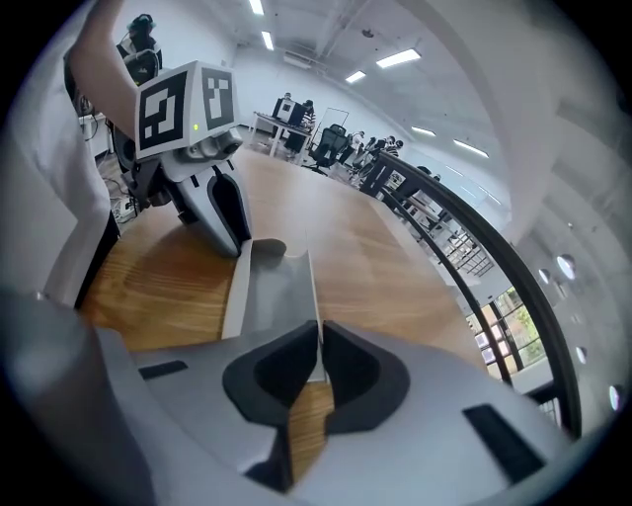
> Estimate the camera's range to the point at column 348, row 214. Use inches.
16.6
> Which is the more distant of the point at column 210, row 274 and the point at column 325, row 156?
point at column 325, row 156
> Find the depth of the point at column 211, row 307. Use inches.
4.9
